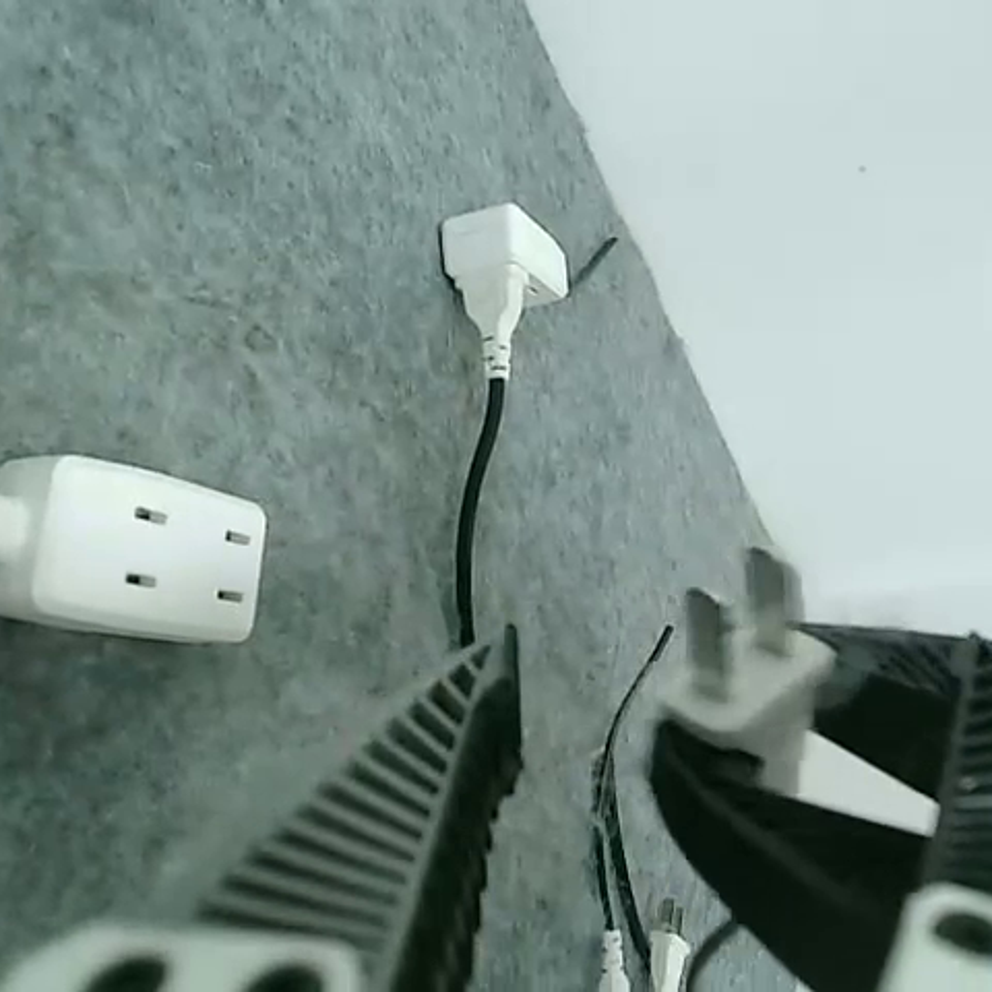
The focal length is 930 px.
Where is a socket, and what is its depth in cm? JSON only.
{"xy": [116, 546], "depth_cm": 16.4}
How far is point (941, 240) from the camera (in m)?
0.49
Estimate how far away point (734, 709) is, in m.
0.12
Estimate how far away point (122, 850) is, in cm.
17.9
